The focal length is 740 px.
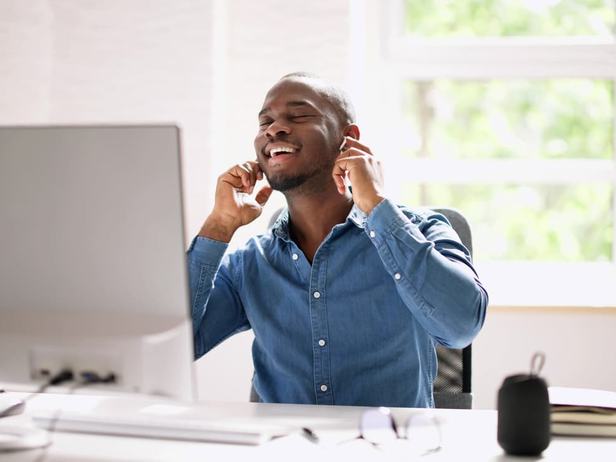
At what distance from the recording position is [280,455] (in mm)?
1050

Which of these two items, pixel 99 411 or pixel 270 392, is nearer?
pixel 99 411

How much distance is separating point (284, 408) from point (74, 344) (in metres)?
0.47

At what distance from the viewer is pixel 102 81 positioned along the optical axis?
2.67 meters

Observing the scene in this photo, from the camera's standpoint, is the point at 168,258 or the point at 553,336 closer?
the point at 168,258

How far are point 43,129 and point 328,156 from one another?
75 centimetres

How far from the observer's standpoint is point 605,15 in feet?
9.03

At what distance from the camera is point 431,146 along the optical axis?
2.88m

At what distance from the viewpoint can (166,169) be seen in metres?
0.99

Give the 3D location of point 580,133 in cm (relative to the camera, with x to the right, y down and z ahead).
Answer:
(104, -37, 279)

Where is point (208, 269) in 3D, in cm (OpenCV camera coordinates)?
(-21, 8, 154)

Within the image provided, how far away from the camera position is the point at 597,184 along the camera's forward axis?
9.11 ft

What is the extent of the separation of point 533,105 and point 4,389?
2126 mm

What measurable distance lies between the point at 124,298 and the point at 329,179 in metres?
0.75

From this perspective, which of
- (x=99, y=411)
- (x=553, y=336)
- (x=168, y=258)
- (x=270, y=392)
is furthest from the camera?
(x=553, y=336)

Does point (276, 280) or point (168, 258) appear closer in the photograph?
point (168, 258)

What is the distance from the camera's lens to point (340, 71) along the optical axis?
2531mm

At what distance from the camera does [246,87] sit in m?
2.62

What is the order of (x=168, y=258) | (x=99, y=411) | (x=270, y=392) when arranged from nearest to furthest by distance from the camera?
(x=168, y=258) < (x=99, y=411) < (x=270, y=392)

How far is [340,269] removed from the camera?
158 cm

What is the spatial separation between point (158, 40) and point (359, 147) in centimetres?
132

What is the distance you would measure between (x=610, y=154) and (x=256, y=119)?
4.40 feet

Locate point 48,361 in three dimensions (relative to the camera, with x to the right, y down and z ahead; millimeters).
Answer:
(-359, 181, 1033)
